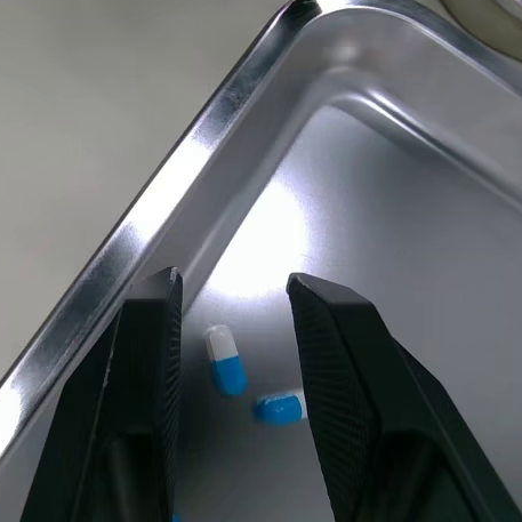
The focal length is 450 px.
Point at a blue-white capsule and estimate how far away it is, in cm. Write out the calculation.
Pixel: (229, 374)
Endpoints: (216, 325), (233, 394)
Size in the image = √((233 - 216)² + (394 - 325)²) = 71 px
True size ≈ 2.1 cm
Depth = focal length · true size / size in the image = 450 · 2.1 / 71 = 13.3 cm
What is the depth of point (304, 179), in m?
0.158
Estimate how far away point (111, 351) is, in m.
0.069
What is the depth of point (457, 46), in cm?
15.2
